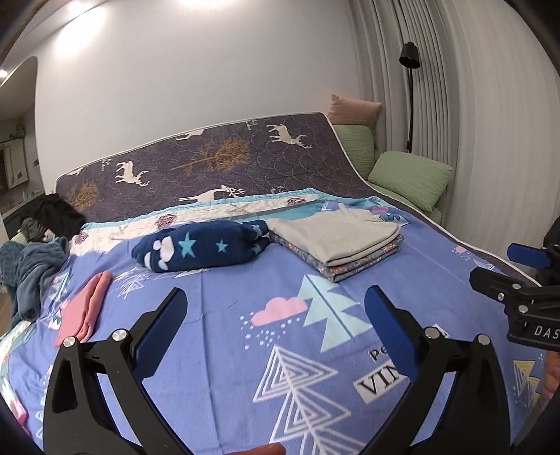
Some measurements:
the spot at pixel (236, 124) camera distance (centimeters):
122.1
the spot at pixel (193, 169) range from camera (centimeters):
110.4
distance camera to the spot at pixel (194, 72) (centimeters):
107.5
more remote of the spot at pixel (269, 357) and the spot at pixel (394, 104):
spot at pixel (394, 104)
